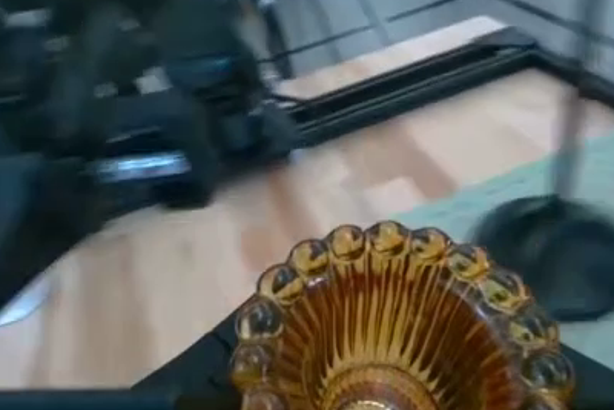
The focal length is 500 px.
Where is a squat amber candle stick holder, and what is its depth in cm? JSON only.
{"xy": [401, 366], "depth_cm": 8.8}
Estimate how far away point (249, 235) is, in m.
0.478
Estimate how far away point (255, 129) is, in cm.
55.0
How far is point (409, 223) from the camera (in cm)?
25.1
